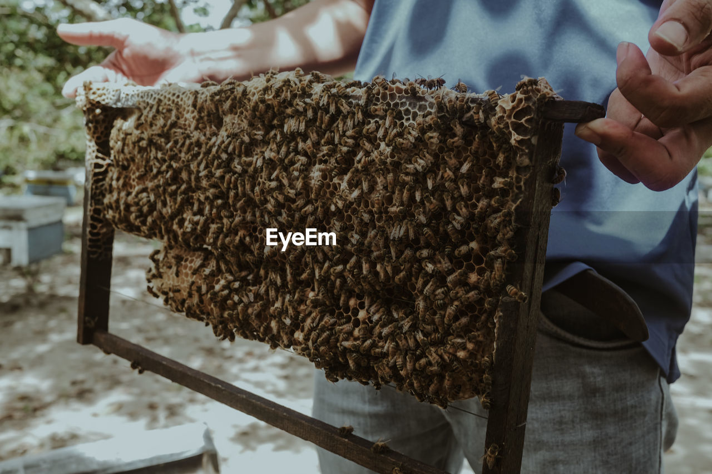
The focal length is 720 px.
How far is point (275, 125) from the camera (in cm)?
63.3
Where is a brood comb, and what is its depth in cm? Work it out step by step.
Position in the image: (334, 180)
Edge pixels: (88, 155), (515, 258)
Apparent size = √((515 - 88)² + (258 - 155)²) = 439 px
Physical size ≈ 36.9 cm
Distance = focal length · physical size / apparent size = 720 · 36.9 / 439 = 60.5 cm
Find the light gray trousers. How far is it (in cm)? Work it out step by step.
Position in the image: (564, 408)
Edge pixels: (316, 416), (669, 393)
Apparent size = √((669 - 316)² + (416 - 393)²) = 354 px
Physical size ≈ 31.9 cm
Distance = focal length · physical size / apparent size = 720 · 31.9 / 354 = 64.9 cm
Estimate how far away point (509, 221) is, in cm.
52.6
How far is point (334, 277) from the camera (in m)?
0.608
